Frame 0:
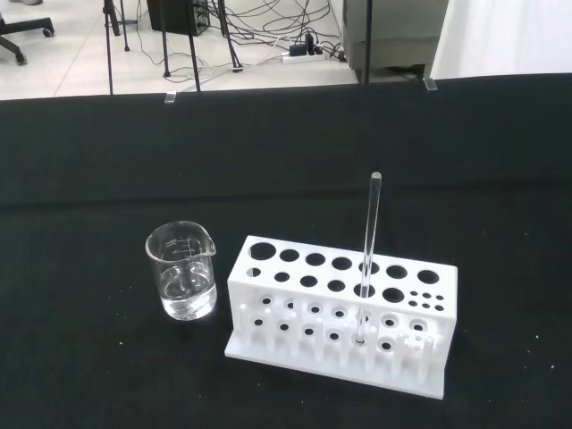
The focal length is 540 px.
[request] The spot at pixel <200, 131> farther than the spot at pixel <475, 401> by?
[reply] 0.402 m
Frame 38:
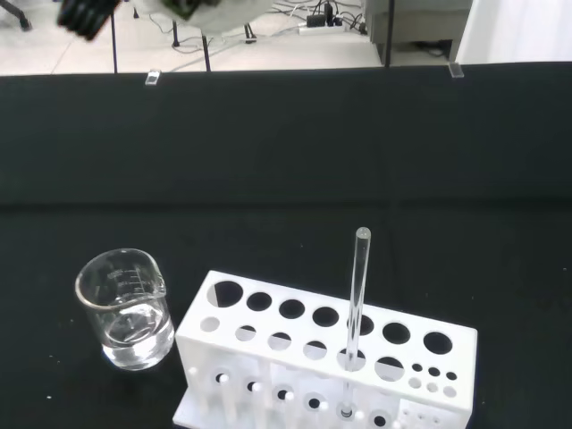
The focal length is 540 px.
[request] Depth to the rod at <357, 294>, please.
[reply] 0.322 m
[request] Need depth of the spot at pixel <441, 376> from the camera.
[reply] 0.397 m
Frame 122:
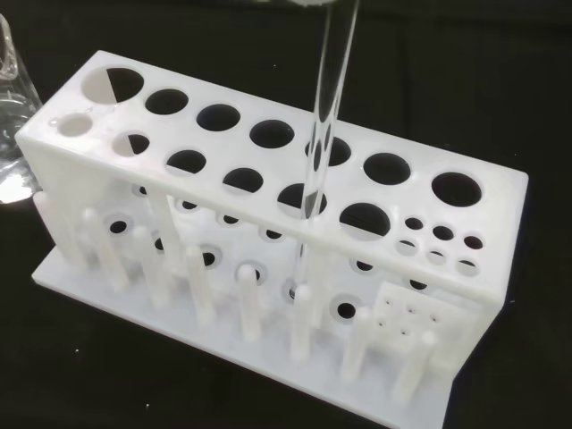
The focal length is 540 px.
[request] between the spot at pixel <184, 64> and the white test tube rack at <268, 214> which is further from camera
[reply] the spot at pixel <184, 64>
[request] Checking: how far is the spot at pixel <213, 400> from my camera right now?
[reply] 0.271 m
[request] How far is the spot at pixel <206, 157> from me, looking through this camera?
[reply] 0.249 m
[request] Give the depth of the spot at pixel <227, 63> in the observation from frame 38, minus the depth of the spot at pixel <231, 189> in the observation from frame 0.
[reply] 1.693 m
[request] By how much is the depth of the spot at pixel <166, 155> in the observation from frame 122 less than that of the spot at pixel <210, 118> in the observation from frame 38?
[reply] 0.566 m
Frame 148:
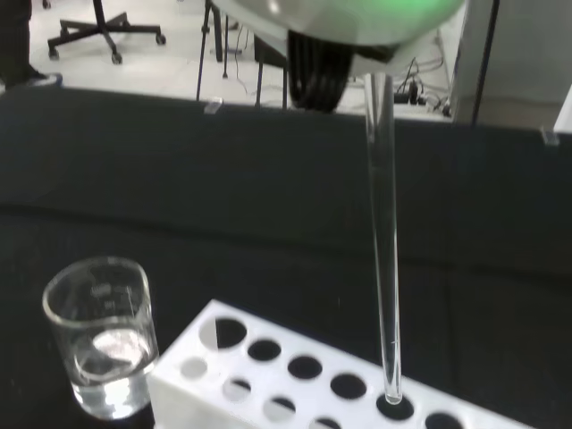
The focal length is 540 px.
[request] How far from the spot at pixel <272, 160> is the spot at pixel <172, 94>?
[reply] 2.164 m
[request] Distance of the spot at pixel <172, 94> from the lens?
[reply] 2.736 m
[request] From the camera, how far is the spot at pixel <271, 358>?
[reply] 0.356 m
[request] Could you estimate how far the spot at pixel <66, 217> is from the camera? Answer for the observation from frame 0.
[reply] 0.779 m
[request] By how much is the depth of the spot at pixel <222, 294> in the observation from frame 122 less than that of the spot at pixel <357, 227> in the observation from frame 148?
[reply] 0.297 m
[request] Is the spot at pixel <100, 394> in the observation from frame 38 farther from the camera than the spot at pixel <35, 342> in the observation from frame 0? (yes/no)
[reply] no
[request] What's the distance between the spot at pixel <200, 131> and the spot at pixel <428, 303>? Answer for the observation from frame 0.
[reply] 0.558 m
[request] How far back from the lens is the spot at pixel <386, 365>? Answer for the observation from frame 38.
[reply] 0.482 m
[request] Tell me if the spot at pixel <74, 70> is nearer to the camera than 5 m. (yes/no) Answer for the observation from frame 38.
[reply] yes
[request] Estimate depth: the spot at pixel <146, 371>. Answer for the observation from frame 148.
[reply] 0.394 m
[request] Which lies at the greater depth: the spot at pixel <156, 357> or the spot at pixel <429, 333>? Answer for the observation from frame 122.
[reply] the spot at pixel <156, 357>
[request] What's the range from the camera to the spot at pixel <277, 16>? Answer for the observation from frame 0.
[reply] 3.345 m
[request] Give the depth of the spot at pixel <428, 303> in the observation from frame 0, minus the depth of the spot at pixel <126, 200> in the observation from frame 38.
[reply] -0.155 m
